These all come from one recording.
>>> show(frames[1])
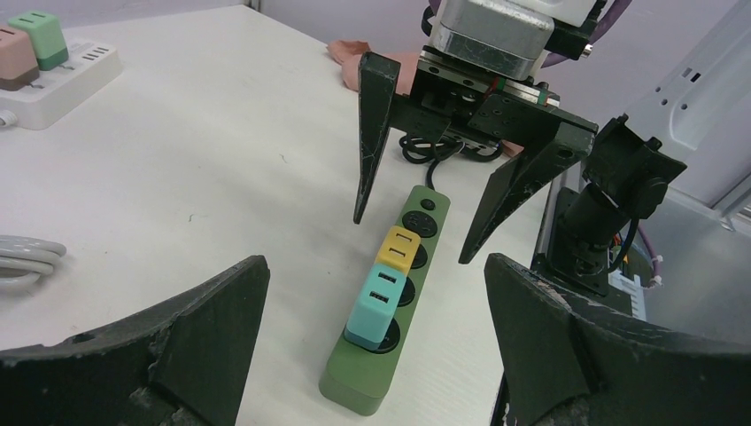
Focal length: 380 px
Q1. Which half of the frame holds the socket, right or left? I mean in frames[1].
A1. Left.

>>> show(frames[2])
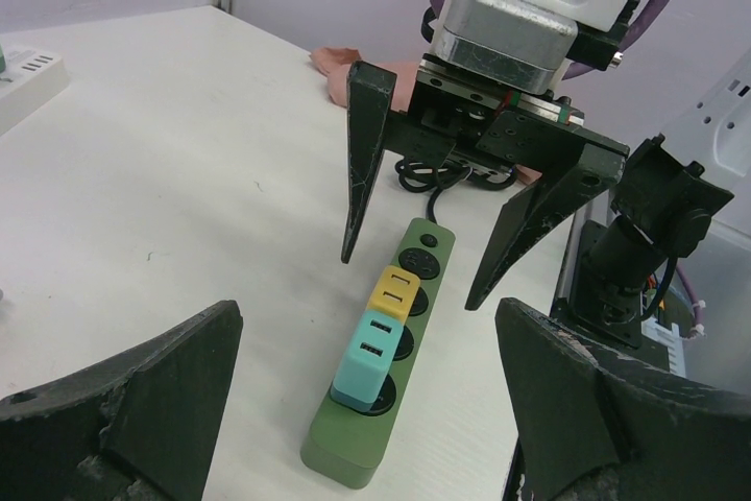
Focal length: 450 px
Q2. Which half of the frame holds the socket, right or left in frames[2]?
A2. Left.

